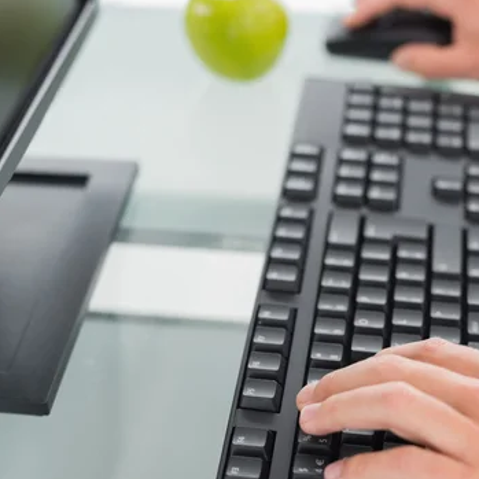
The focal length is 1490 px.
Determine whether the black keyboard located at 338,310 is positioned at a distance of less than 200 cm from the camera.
yes
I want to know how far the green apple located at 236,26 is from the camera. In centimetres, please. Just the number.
105.2
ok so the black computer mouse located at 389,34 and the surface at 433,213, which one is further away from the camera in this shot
black computer mouse located at 389,34
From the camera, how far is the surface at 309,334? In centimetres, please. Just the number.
82.7
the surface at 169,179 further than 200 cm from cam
no
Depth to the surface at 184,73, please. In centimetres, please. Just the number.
112.4
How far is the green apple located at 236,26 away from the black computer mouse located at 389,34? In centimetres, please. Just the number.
12.3
